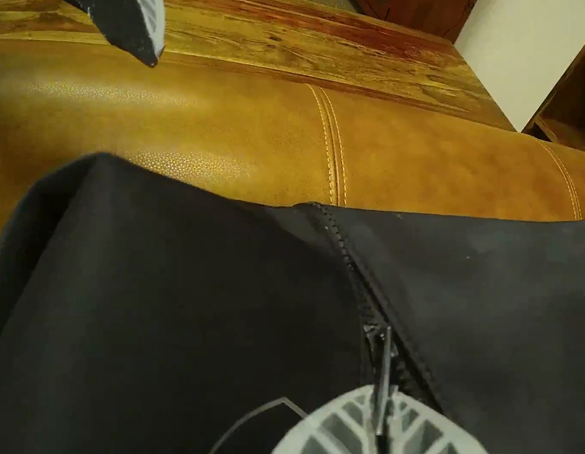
ok so pixel (487,146) and pixel (377,181), which one is further away from the camera in this shot Pixel (487,146)
How far from the camera would you say pixel (103,74) is? Use centimetres. About 32.4 cm
Find the real distance, not the image one, between pixel (535,213) and pixel (377,181). Use centimetres. About 18.3 cm
